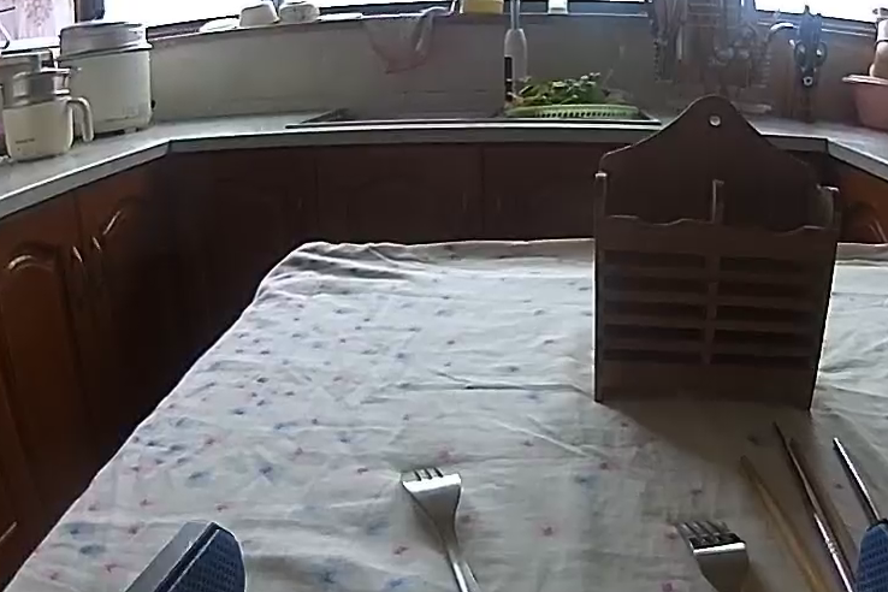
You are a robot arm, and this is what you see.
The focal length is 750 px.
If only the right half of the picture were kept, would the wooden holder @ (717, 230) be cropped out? no
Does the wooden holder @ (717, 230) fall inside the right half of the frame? yes
